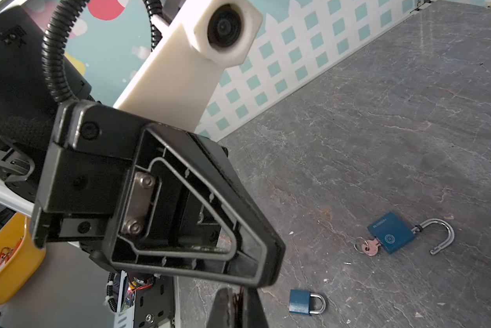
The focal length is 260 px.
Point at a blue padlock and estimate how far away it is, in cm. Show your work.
Location: (297, 296)
Edge pixels: (289, 300), (325, 304)
Apparent span = √((325 − 289)² + (304 − 300)²) = 36 px
Physical span ≈ 4.3 cm
Distance from the camera = focal length × physical span / apparent span = 260 × 4.3 / 36 = 31.1 cm
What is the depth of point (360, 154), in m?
0.420
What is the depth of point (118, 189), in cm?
12.9
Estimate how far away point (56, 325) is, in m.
0.495
